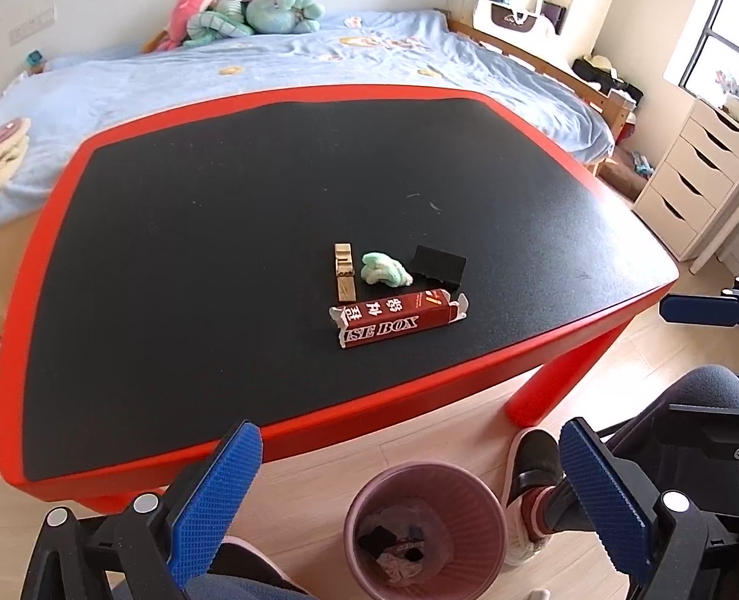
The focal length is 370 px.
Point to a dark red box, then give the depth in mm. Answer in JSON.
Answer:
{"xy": [399, 318], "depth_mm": 239}

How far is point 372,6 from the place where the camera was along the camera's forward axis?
1.288 m

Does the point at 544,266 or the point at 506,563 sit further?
the point at 506,563

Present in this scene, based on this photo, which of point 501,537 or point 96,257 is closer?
point 96,257

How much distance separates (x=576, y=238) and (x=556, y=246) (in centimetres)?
4.0

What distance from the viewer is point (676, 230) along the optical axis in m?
1.160

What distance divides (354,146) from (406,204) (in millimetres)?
121

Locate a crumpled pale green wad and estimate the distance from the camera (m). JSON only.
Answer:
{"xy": [386, 268], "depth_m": 0.261}

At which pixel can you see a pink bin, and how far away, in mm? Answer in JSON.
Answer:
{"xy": [425, 536], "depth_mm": 530}

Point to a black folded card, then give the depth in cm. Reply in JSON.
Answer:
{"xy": [438, 263], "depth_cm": 27.8}

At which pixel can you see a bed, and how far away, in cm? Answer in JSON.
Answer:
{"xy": [286, 67], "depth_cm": 78.8}

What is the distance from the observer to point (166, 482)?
0.191 metres

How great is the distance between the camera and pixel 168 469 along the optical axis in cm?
18.2

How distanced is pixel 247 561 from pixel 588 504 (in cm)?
59.9

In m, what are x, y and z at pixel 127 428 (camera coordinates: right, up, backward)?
(-0.153, -0.075, -0.184)

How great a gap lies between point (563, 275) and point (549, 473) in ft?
1.461

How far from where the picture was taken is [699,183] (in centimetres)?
99.2

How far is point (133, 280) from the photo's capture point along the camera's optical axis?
0.254 meters

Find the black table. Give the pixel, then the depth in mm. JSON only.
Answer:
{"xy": [196, 253], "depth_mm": 277}

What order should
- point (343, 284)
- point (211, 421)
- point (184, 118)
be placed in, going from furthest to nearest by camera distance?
point (184, 118) > point (343, 284) > point (211, 421)

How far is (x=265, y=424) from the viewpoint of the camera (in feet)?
0.654

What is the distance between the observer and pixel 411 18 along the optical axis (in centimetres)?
129.5

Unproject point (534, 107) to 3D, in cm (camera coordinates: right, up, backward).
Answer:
(39.5, 49.1, -76.7)
